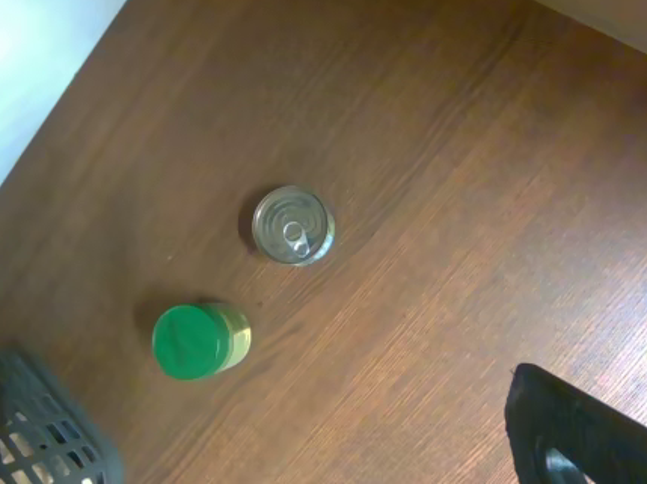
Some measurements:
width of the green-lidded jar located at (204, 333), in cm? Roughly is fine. 6 centimetres
